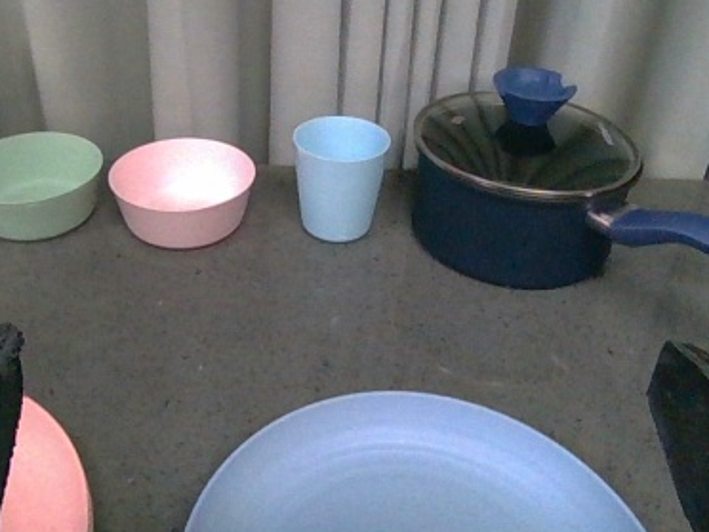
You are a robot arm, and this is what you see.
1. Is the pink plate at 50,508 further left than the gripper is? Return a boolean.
true
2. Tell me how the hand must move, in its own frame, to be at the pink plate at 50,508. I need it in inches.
Using the gripper's own axes, the move from the fingertips to the pink plate at 50,508 is 4.5 inches to the left, 9.8 inches down and 6.5 inches forward.
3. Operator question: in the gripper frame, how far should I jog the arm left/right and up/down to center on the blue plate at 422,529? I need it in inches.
The alignment correction needed for the blue plate at 422,529 in the tool frame is 2.7 inches to the right and 10.5 inches down.
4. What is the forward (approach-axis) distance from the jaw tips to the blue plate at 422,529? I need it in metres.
About 0.168 metres, forward only.
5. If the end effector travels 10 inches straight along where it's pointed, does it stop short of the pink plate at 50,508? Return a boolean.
false
